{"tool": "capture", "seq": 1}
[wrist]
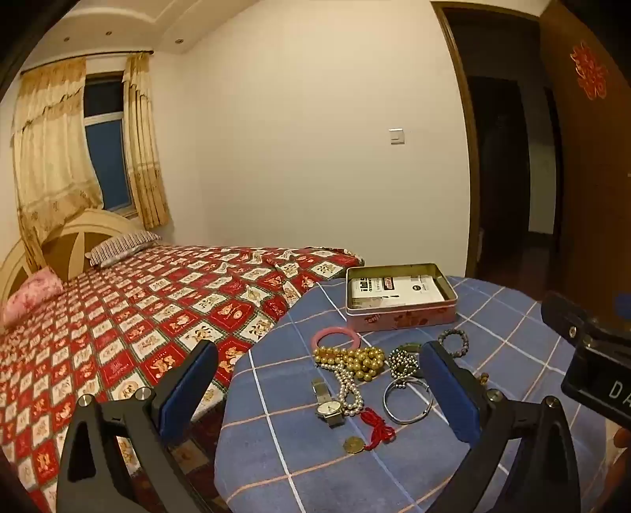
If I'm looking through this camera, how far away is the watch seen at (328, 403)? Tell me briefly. 0.27 m or so.
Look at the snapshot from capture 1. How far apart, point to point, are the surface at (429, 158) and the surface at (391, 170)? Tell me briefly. Somewhere around 0.26 m.
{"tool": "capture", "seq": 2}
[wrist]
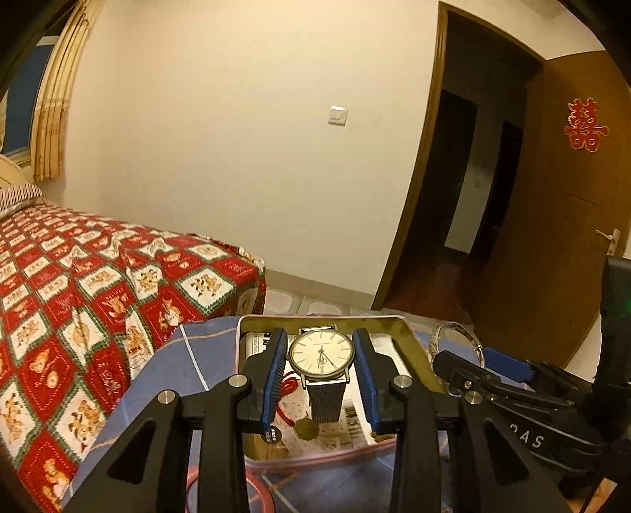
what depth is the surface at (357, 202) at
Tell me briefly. Looks like 1.23 m.
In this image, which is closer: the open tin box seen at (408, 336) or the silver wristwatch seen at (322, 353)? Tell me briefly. Closer: the silver wristwatch
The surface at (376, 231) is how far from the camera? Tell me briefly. Approximately 1.28 m.
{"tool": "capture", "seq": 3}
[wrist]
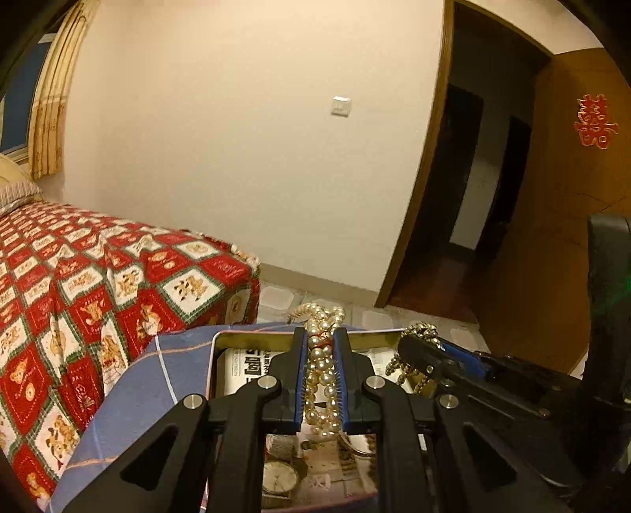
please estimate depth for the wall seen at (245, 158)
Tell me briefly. 1.15 m from the camera.
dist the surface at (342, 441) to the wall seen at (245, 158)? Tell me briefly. Around 1.30 m.
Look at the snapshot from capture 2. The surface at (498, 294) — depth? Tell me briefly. I'd say 1.25 m.
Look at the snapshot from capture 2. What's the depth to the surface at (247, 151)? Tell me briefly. Roughly 1.17 m.
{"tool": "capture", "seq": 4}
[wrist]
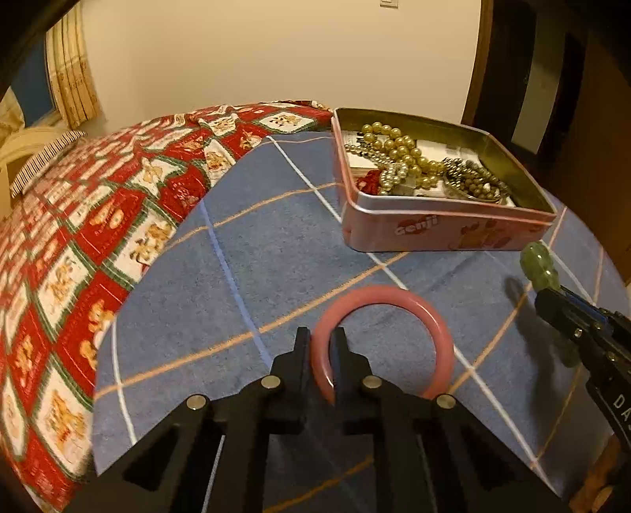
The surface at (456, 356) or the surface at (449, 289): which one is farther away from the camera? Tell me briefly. It's the surface at (449, 289).
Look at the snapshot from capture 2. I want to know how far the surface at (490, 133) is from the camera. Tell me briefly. The surface at (490, 133) sits about 2.07 m away.
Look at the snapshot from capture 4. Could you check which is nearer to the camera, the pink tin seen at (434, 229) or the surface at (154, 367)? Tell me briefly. The surface at (154, 367) sits closer.
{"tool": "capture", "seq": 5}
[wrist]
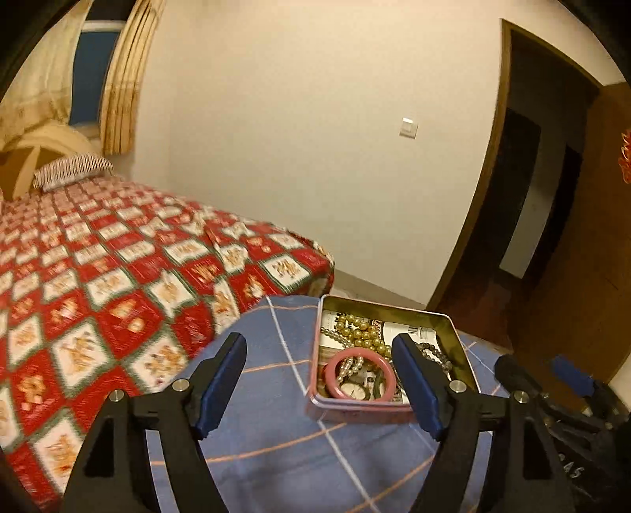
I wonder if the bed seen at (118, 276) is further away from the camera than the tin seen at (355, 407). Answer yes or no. yes
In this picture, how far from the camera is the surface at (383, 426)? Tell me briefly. It's roughly 0.21 m from the lens.
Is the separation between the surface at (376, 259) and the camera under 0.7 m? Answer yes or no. no
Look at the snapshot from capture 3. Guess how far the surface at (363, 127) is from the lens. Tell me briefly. Its depth is about 1.01 m.
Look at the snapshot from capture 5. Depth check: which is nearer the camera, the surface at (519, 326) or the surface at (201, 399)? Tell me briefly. Pretty sure it's the surface at (201, 399).
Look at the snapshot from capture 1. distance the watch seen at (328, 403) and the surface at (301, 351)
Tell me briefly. Around 0.11 m, point to point.
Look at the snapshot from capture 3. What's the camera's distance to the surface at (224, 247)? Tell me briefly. Around 0.49 m.
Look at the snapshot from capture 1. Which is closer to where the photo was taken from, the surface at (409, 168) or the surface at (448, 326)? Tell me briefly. Going with the surface at (448, 326).
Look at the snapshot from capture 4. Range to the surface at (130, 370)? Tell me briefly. Looks like 0.10 m.
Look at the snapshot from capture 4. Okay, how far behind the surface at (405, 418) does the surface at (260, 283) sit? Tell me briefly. Estimated 0.09 m.
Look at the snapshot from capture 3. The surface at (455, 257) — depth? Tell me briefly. Roughly 2.70 m from the viewpoint.
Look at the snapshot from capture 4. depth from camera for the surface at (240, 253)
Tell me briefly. Somewhere near 0.15 m.
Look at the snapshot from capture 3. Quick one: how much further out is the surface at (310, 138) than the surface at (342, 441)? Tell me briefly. 0.90 m.
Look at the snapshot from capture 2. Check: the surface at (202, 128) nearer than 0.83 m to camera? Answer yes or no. no
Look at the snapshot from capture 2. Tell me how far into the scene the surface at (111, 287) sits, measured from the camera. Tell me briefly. I'd say 0.27 m.
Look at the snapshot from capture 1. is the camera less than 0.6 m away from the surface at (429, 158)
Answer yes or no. no
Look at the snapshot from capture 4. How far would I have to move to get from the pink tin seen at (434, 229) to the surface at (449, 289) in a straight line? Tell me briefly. Somewhere around 0.04 m.
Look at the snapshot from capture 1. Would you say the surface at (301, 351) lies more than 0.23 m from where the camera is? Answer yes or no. yes
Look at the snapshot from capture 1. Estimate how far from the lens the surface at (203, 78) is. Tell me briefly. About 1.62 m.
